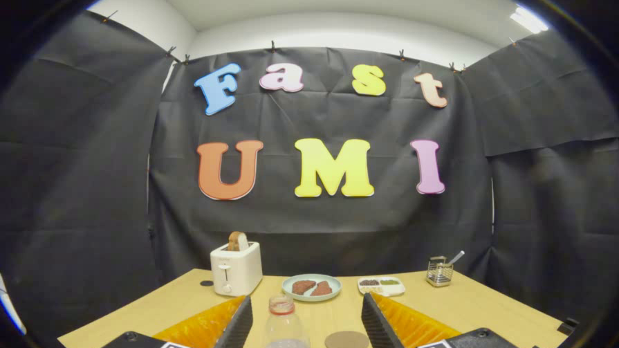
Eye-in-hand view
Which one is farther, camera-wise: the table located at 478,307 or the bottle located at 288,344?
The table.

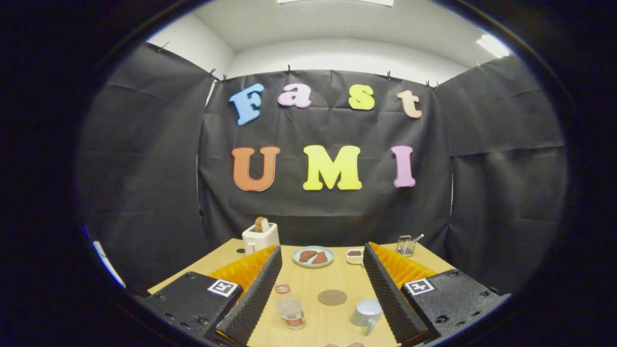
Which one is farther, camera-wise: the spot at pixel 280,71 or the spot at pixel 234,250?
The spot at pixel 280,71.

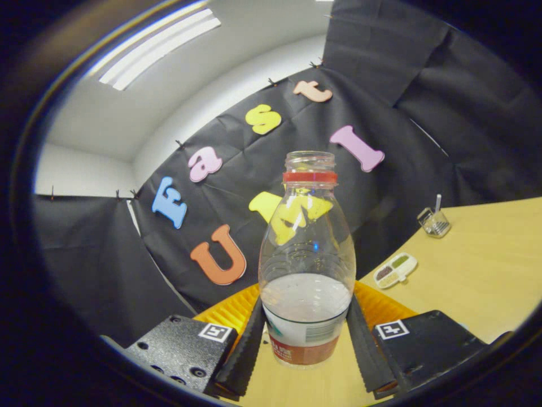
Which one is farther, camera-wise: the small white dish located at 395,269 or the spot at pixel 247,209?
The spot at pixel 247,209.

